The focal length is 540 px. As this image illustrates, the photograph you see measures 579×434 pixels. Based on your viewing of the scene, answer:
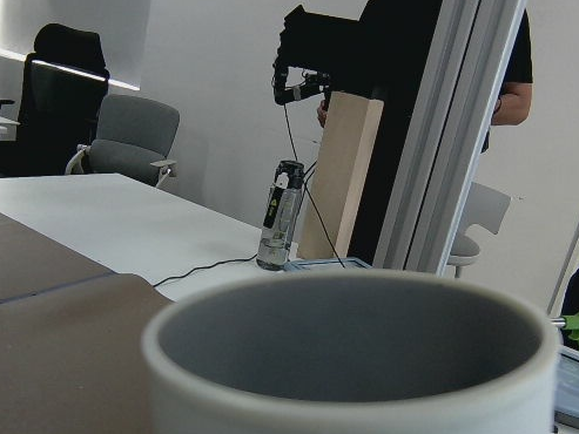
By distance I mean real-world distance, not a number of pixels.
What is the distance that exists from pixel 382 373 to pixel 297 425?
0.075 metres

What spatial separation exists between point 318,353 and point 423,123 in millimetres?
356

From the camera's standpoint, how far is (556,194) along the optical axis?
2.200m

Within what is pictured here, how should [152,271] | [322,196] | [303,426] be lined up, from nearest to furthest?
[303,426]
[152,271]
[322,196]

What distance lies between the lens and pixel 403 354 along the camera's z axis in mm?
155

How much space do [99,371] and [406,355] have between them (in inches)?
17.50

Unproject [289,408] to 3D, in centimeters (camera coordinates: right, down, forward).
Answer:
(0.0, 3.2, 8.8)

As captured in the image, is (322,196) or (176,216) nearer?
(322,196)

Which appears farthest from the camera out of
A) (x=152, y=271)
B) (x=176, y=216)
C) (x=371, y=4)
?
(x=371, y=4)

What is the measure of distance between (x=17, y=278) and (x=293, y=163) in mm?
618

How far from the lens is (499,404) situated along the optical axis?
0.093 metres

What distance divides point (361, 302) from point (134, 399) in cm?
40.0

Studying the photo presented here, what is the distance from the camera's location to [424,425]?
0.281 ft

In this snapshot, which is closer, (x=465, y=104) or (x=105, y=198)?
(x=465, y=104)

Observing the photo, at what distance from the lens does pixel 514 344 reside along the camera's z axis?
0.428 feet

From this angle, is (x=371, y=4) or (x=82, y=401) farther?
(x=371, y=4)

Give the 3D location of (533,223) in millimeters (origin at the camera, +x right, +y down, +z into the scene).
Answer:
(1017, 27, 2256)

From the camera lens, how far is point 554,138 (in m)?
2.175

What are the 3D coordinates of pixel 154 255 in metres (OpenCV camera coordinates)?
(-0.280, 0.080, 1.127)

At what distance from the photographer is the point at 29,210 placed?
123.3cm

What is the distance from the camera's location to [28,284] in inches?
26.33

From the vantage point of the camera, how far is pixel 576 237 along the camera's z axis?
2180 millimetres

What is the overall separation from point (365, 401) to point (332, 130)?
1.102m
